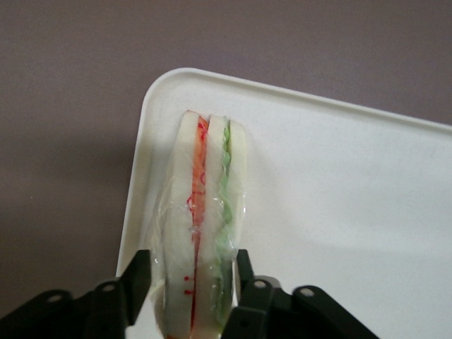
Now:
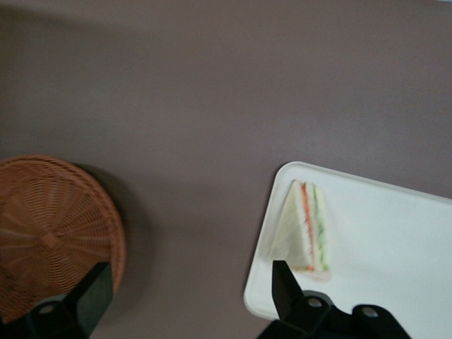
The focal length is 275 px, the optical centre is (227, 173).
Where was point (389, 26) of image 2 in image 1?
out of view
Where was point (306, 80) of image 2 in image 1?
out of view
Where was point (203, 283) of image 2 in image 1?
hidden
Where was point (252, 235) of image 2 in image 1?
[115, 228]
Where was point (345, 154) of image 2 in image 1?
[290, 51]
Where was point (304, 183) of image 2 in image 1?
[207, 118]
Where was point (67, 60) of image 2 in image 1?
out of view
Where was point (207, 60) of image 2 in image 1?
out of view
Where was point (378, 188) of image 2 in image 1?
[357, 121]
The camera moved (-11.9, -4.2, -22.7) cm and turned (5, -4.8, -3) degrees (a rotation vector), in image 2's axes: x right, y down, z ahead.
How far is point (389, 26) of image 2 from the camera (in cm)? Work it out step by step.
Same point in image 1: out of view, so can't triangulate
Estimated depth ≈ 42.9 cm
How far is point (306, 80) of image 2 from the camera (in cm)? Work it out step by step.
Same point in image 1: out of view, so can't triangulate
Estimated depth ≈ 44.1 cm
